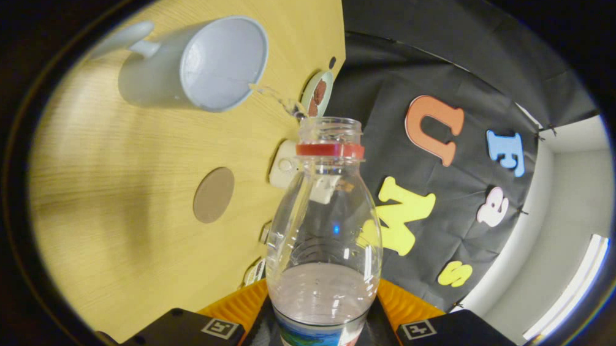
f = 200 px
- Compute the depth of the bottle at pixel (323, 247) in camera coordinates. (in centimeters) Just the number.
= 8.0
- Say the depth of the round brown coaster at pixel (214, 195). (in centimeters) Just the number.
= 28.9
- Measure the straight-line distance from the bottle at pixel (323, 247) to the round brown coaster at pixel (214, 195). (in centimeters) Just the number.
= 25.9
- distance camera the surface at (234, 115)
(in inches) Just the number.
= 10.8
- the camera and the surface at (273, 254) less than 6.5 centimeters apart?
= No.
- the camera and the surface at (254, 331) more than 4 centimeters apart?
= Yes.
